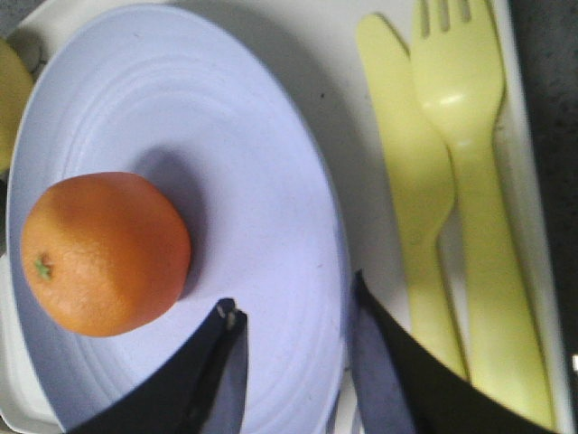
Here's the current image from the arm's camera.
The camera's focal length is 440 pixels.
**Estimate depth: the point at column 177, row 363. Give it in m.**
0.082 m

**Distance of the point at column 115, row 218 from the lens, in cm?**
16.9 cm

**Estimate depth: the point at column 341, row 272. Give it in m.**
0.150 m

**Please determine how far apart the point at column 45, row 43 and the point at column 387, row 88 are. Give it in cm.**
22.1 cm

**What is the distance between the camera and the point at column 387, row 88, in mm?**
148 mm

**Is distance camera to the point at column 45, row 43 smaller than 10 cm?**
No

